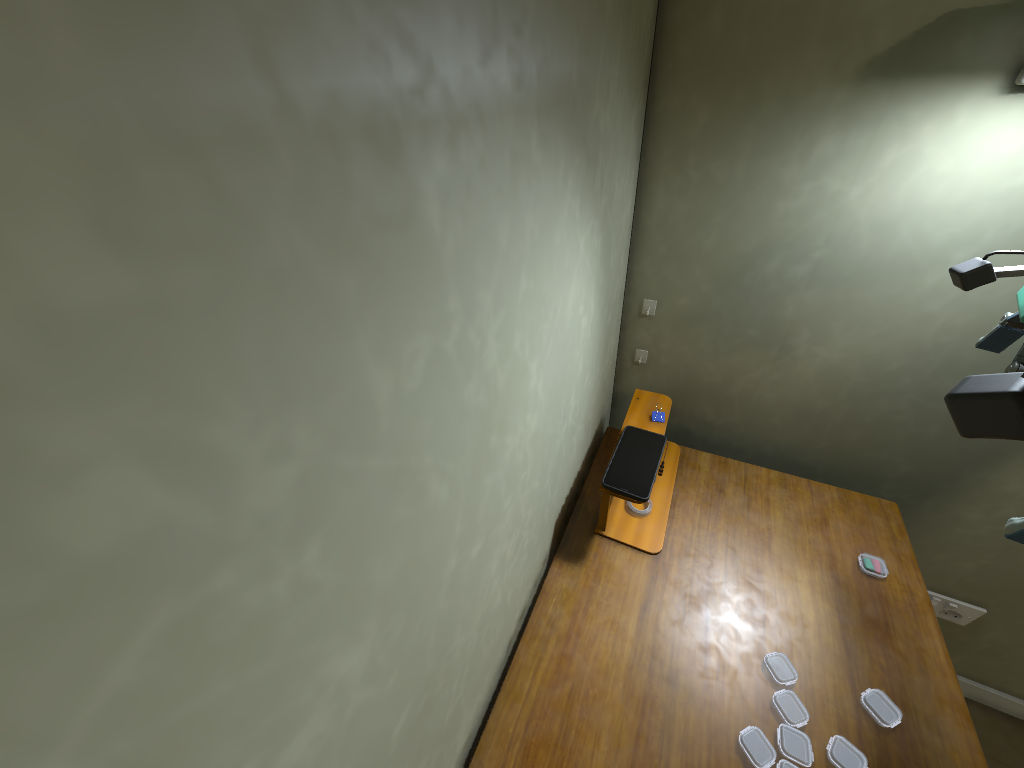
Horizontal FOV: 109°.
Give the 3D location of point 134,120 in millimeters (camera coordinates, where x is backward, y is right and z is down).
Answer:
(-101, -103, -72)

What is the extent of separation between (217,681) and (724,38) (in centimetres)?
86.5

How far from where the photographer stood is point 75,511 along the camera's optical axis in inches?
4.22

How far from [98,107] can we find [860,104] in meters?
0.806

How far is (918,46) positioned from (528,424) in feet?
2.285

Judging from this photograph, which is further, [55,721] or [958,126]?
[958,126]

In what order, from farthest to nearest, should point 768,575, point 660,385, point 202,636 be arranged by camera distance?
1. point 660,385
2. point 768,575
3. point 202,636

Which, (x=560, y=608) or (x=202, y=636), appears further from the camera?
(x=560, y=608)

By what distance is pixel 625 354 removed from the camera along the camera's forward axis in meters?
0.926

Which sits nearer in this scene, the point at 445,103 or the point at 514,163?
the point at 445,103

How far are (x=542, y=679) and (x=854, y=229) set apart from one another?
872 mm

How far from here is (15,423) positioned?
94 millimetres

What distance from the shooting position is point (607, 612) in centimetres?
63.4

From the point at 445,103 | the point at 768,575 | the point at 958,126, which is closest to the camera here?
the point at 445,103

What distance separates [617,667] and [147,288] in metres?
0.712

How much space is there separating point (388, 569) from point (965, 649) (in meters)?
1.591

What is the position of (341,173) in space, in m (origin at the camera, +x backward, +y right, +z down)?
(-0.158, -0.073, -0.090)

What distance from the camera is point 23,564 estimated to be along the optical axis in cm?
10.0

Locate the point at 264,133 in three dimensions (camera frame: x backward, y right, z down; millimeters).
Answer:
(-129, -87, -88)

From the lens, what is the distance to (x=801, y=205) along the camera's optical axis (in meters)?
0.614

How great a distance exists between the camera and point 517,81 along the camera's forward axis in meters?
0.263

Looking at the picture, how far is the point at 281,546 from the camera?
0.172 metres

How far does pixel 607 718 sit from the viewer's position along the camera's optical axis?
52.7 cm
